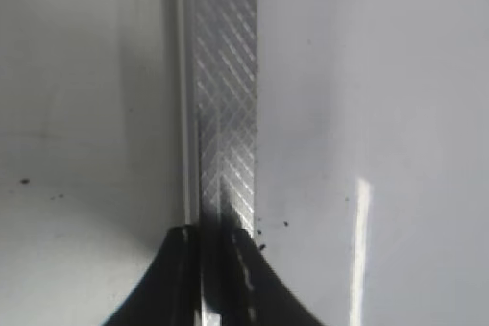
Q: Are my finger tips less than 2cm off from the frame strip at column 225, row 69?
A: No
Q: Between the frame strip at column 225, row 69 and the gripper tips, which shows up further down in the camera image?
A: The gripper tips
